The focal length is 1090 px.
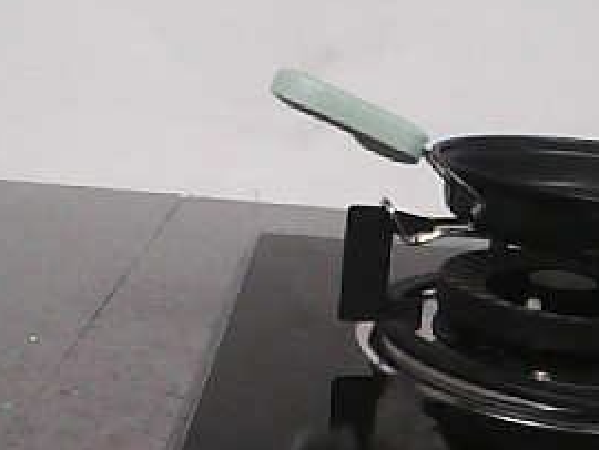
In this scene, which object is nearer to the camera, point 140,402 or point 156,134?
point 140,402

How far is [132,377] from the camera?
1.435ft

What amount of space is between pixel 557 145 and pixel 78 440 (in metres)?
0.278

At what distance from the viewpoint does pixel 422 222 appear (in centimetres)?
45.1

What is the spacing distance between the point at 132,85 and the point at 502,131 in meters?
0.249

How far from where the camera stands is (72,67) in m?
0.734

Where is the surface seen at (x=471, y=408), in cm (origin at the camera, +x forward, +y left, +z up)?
(40.5, -6.5, -7.0)

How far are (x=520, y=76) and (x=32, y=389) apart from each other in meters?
0.419

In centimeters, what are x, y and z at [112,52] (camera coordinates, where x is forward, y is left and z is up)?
(73.1, 12.2, 11.3)

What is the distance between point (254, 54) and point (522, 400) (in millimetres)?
388

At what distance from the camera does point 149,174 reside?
751 mm

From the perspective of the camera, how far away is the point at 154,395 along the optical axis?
42.2cm

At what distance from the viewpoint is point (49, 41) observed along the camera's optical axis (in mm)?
730

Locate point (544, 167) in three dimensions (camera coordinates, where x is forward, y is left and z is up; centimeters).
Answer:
(52.7, -12.0, 2.8)

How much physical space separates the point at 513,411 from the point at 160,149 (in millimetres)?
405

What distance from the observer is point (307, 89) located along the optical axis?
403mm

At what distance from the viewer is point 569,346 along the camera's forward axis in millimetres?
419

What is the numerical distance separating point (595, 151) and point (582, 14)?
0.673 feet

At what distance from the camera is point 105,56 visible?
0.731m

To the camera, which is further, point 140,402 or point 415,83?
point 415,83

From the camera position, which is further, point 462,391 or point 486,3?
point 486,3
